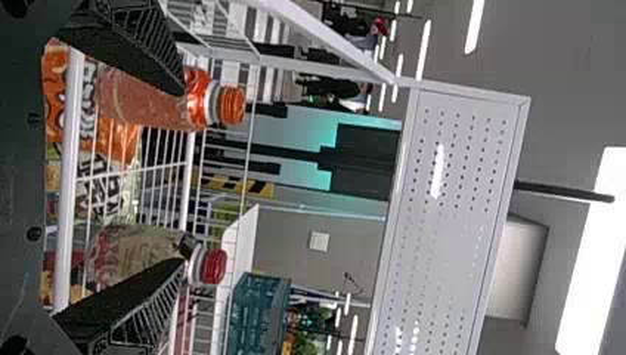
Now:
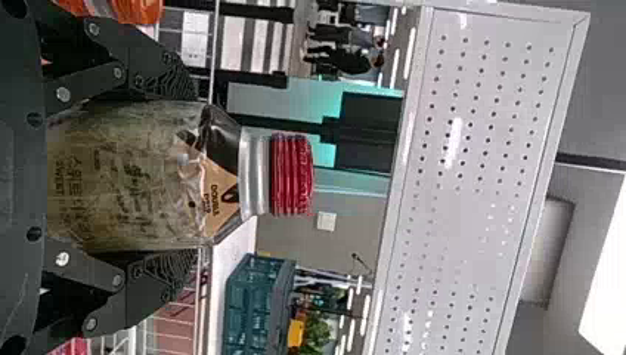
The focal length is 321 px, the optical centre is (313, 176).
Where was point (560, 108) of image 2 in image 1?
[512, 164]
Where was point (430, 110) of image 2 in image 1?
[416, 163]
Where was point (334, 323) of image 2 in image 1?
[321, 344]
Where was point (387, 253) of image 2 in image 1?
[383, 272]
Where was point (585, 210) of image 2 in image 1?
[557, 234]
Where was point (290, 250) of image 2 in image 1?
[284, 269]
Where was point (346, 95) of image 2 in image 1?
[341, 126]
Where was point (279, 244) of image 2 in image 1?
[275, 263]
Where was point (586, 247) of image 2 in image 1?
[560, 269]
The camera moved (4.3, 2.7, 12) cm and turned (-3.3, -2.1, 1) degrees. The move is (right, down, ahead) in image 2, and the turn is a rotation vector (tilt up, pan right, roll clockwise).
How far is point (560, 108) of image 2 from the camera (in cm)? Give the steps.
Match in image 1: (512, 164)
Lens distortion: small
With the camera's turn undone = (512, 164) rotated by (3.3, 2.1, -1) degrees = (529, 141)
Parallax in y = 141 − 108 = 33 px
Pixels from centre = 141 − 176 = -35 px
Depth = (focal length × move down − pixels from centre × move ahead) / parallax = (321 × 2.7 − (-35) × 12) / 33 = (866.7 − (-420)) / 33 = 1286.7 / 33 = 39.0 cm
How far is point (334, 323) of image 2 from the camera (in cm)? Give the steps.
Match in image 1: (321, 344)
Lens distortion: small
With the camera's turn undone = (321, 344) rotated by (3.3, 2.1, -1) degrees = (335, 321)
Parallax in y = 321 − 323 = -2 px, too small to triangulate
Depth ≈ 727.1 cm
